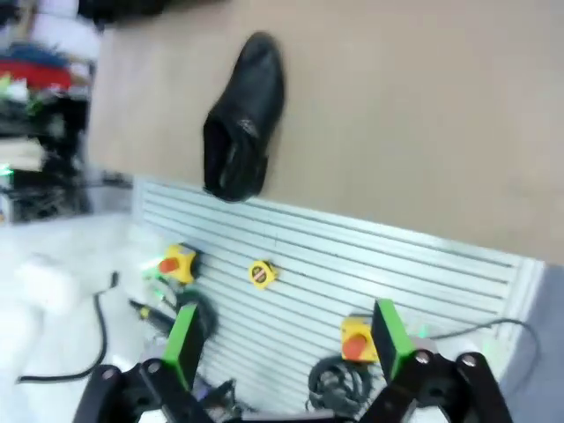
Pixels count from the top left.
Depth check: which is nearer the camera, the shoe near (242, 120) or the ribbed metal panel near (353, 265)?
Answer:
the shoe
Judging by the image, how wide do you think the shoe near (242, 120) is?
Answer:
10.4 cm
